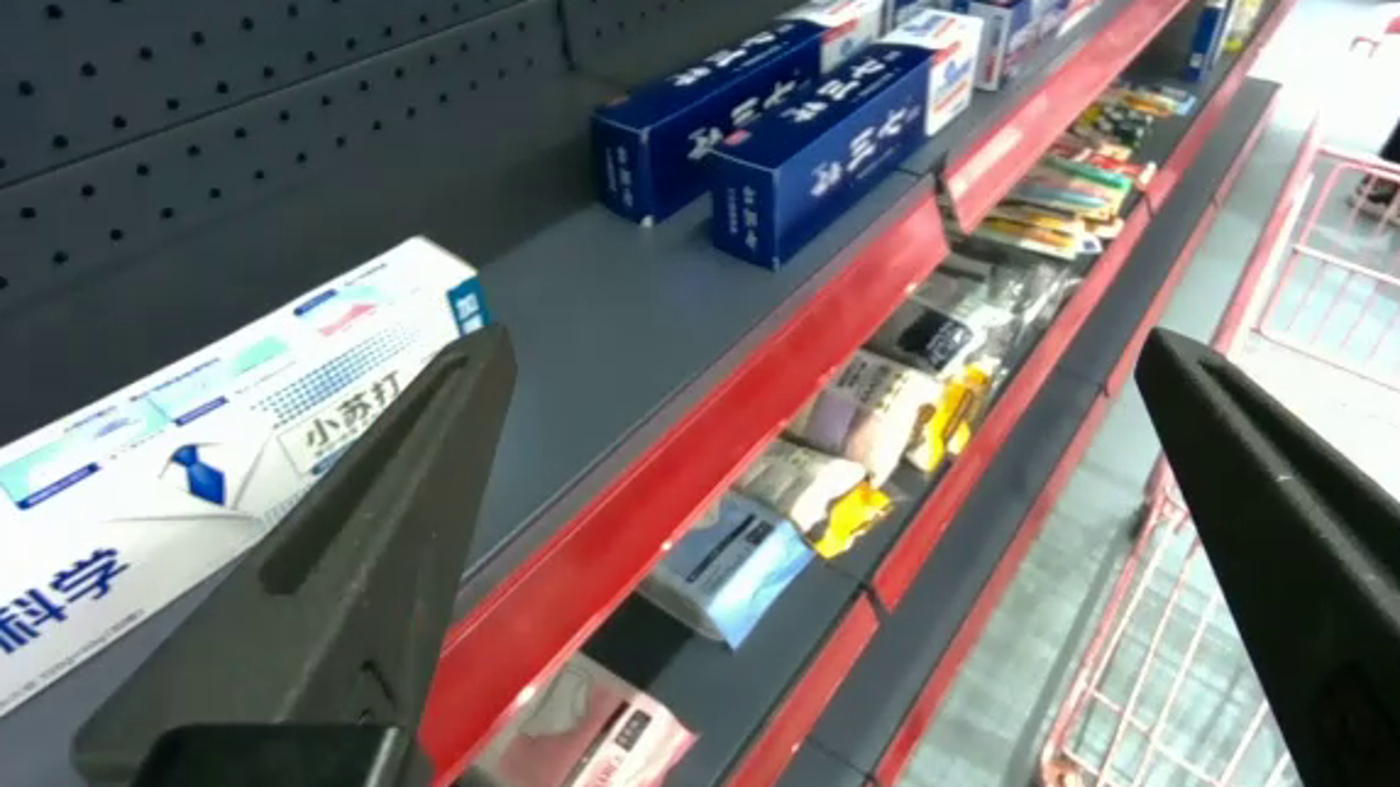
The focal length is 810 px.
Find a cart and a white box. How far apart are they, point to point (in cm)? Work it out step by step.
Cart: at (1389, 323), depth ≈ 178.2 cm
White box: at (936, 30), depth ≈ 47.3 cm
Difference in the image plane ≈ 128.3 cm
Depth difference = 178.2 - 47.3 = 130.9 cm
Total distance = √(difference in the image plane² + depth difference²) = √(128.3² + 130.9²) = 183.3 cm
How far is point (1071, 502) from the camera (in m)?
1.449
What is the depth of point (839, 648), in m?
0.730
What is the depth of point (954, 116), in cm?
51.4
